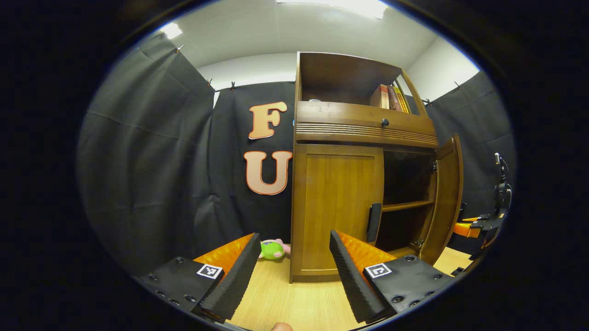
the surface at (317, 215) to the surface at (319, 120) dist:
31.4 cm
the surface at (324, 268) range from camera:
37.4 cm
less depth (the surface at (317, 215) vs the surface at (262, 177)):
the surface at (317, 215)
the surface at (319, 120) or the surface at (393, 191) farther away:
the surface at (393, 191)
depth margin the surface at (293, 210) over the surface at (349, 243):
29.0 cm
